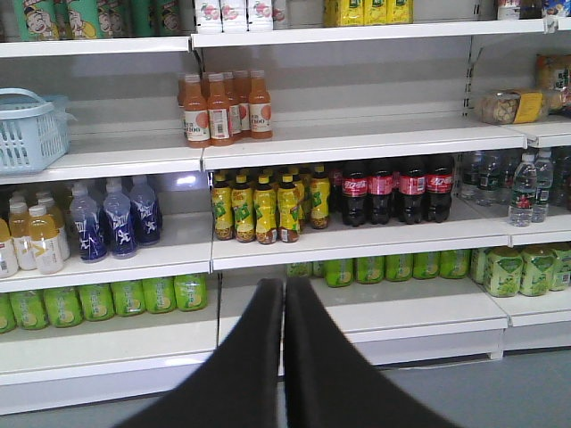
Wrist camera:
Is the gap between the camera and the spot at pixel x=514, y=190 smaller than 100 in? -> yes
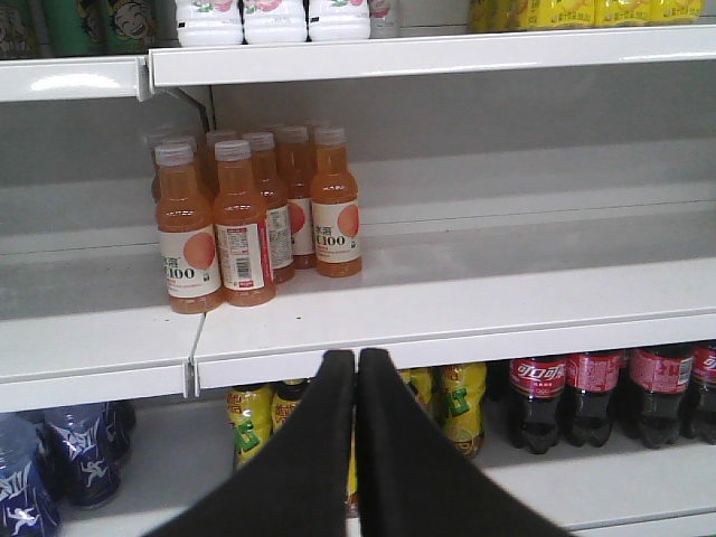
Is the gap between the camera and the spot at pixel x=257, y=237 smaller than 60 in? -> yes
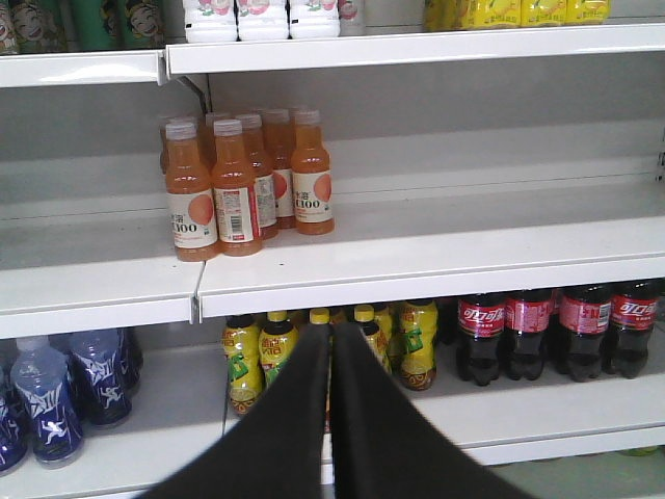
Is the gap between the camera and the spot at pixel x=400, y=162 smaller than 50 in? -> yes
